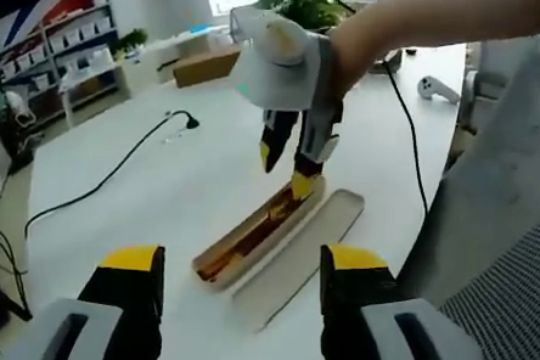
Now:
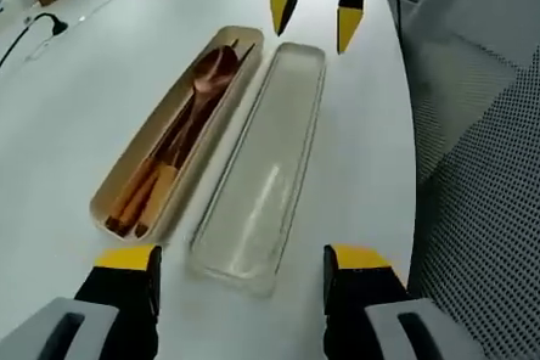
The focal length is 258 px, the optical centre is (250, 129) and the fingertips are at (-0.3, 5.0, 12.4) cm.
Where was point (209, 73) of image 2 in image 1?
[280, 206]
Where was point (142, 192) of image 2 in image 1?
[221, 263]
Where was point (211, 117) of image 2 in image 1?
[273, 233]
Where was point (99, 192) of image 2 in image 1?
[199, 257]
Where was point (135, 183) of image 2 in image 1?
[219, 257]
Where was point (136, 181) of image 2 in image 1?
[220, 257]
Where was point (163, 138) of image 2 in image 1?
[242, 239]
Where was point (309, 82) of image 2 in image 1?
[347, 218]
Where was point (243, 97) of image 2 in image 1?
[298, 224]
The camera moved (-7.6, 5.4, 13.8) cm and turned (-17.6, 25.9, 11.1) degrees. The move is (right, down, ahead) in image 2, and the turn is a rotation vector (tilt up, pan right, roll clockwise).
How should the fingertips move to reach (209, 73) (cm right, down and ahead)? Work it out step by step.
In image 1: (280, 206)
Lens distortion: too large to triangulate
Depth by eye: about 22.2 cm
Right of the camera = (x - centre x) * depth / focal length = (209 - 250) * 22.2 / 258 = -3.5 cm
Down from the camera = (y - centre y) * depth / focal length = (73 - 129) * 22.2 / 258 = -4.8 cm
Offset = (right, down, depth) - fingertips = (-3.5, -4.8, 22.2) - (-0.3, 5.0, 12.4) = (-3.2, -9.8, 9.8) cm
Between the fingers? no
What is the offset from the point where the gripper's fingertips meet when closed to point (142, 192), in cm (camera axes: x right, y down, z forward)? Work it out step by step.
In image 1: (221, 263)
Lens distortion: too large to triangulate
Depth by eye: about 16.5 cm
Right of the camera: about -7.5 cm
Down from the camera: about 4.4 cm
Offset = (right, down, depth) - fingertips = (-7.5, 4.4, 16.5) - (-0.3, 5.0, 12.4) = (-7.2, -0.6, 4.1) cm
Between the fingers? no
